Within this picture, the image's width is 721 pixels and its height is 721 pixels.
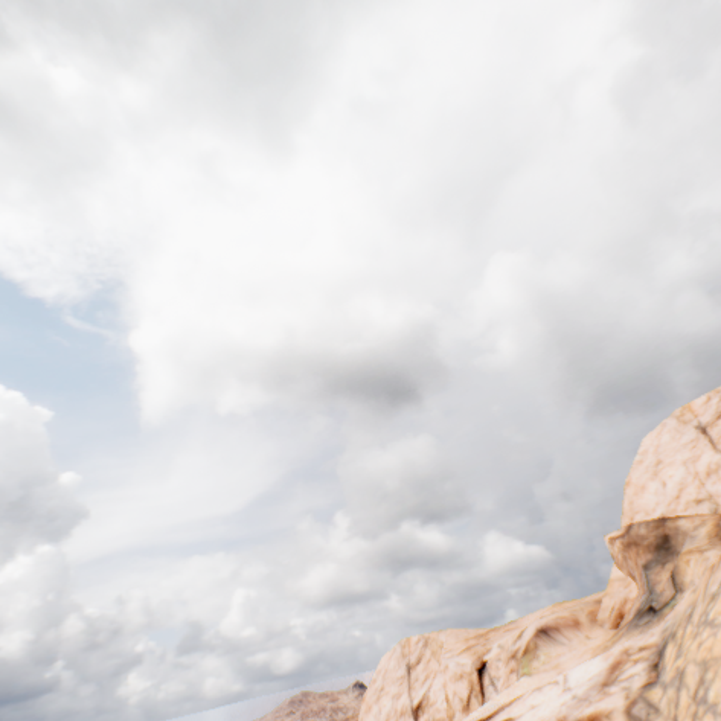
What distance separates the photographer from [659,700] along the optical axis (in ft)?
49.4

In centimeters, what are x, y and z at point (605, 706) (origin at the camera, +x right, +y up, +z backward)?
(811, -1133, -1630)

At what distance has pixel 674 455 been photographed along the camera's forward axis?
1485 inches

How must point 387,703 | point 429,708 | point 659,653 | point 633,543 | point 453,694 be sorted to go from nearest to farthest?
point 659,653 < point 633,543 < point 453,694 < point 429,708 < point 387,703

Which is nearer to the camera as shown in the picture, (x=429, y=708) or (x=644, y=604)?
(x=644, y=604)

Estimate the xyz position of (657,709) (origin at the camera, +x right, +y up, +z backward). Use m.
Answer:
(9.00, -10.49, -14.90)

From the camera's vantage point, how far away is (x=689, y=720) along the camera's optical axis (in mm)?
13278

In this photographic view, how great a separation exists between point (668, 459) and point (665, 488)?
245cm

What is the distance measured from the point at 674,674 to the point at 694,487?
2465 cm

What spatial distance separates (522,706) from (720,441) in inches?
1039

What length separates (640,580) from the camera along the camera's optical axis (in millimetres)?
33781

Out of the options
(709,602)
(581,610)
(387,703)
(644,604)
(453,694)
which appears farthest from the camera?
(387,703)

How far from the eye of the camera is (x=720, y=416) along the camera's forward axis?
35962mm

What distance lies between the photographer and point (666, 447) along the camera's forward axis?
128ft

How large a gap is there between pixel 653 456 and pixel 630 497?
12.7 feet

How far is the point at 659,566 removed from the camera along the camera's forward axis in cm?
3210

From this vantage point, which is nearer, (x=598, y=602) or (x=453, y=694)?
(x=598, y=602)

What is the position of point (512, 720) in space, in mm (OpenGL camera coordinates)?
(5696, -13273, -18495)

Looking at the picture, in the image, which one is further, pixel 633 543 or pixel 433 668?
pixel 433 668

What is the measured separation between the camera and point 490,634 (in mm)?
47291

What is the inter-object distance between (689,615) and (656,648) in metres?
2.29

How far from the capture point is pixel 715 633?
537 inches

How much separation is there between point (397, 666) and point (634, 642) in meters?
44.6
